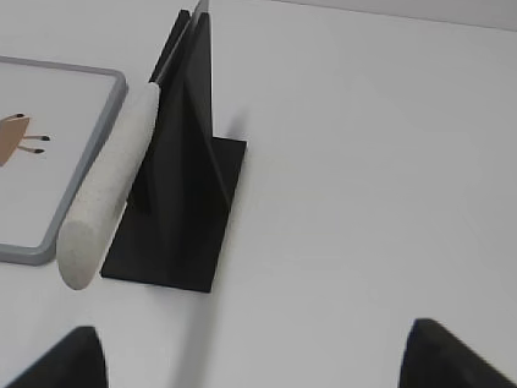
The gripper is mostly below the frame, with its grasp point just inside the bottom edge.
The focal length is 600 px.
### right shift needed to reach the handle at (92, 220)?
no

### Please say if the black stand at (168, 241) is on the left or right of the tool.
Pretty sure it's left.

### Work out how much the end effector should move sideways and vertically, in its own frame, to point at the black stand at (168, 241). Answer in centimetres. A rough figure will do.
Go 6 cm to the left and 9 cm down.

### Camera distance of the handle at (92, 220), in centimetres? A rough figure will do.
Estimated at 26 cm.

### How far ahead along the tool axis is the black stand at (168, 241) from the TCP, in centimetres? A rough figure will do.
Approx. 27 cm.

